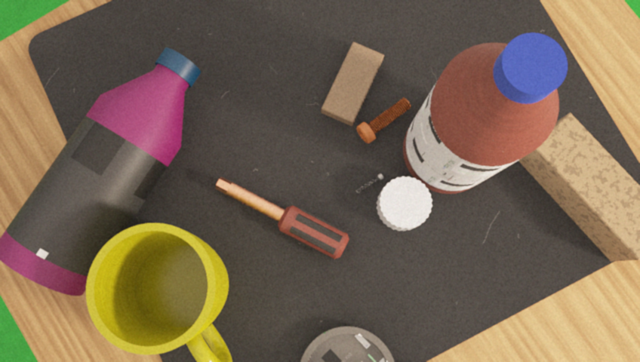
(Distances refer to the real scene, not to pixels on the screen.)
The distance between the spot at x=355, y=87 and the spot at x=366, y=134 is 1.5 inches.
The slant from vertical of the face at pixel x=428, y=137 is 0 deg.
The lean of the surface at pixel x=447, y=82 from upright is 31 deg.
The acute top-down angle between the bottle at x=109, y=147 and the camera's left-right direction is 59 deg.
